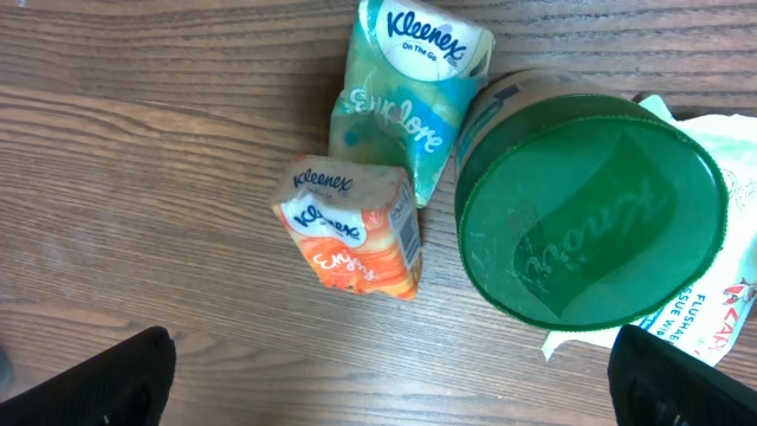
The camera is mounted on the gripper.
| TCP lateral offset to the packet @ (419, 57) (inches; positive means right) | 0.6 |
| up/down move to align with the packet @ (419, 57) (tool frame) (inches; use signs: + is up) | 2.4 |
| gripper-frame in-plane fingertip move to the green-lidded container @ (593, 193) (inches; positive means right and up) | (2.1, 1.4) |
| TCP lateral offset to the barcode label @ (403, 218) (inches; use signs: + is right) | 0.4 |
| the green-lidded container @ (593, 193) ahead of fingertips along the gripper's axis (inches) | 0.6 |
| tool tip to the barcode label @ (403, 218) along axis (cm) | 7.1 |
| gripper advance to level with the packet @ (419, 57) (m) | 0.077 |
